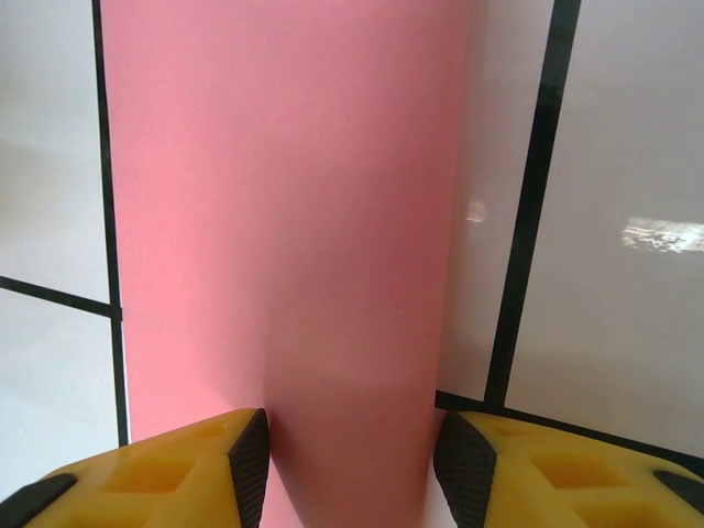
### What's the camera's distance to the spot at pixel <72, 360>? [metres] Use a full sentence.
From the lens, the spot at pixel <72, 360> is about 0.129 m away.

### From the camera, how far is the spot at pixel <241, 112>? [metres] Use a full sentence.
The spot at pixel <241, 112> is at a depth of 0.086 m.

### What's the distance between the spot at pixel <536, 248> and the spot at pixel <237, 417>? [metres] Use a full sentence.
A straight line from the spot at pixel <536, 248> to the spot at pixel <237, 417> would be 0.064 m long.

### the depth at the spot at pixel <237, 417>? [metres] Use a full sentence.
As far as I can tell, the spot at pixel <237, 417> is 0.084 m from the camera.

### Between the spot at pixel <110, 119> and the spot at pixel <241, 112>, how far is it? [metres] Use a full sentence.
The distance of the spot at pixel <241, 112> from the spot at pixel <110, 119> is about 0.039 m.

